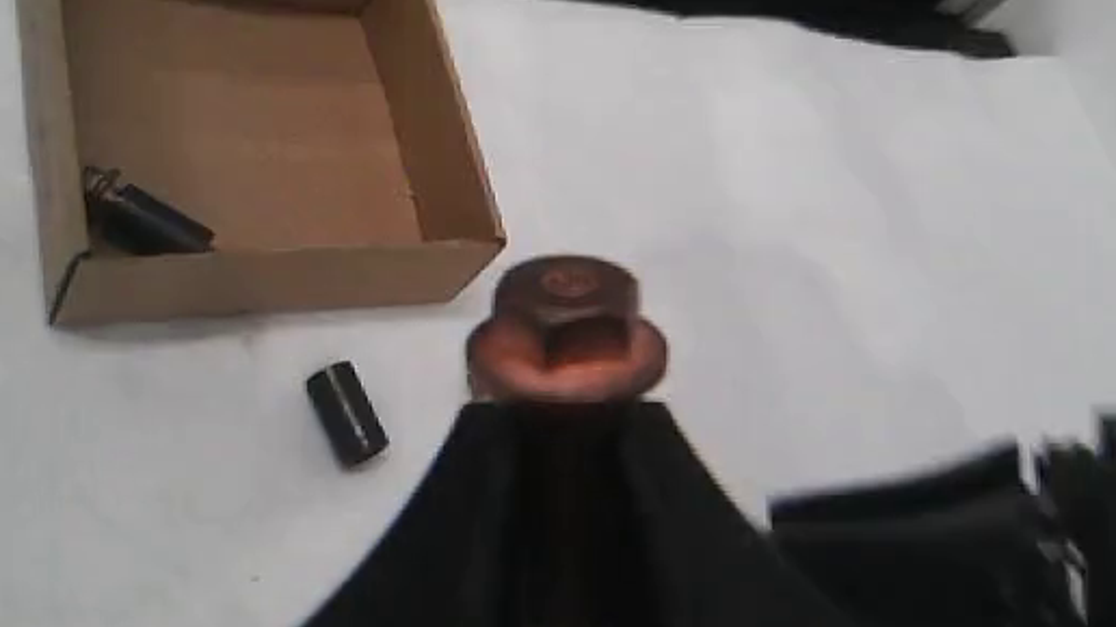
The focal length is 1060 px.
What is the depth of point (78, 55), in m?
0.406
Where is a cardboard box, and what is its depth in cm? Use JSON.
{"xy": [258, 72], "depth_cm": 44.5}
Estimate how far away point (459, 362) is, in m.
0.425
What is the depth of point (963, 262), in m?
0.642
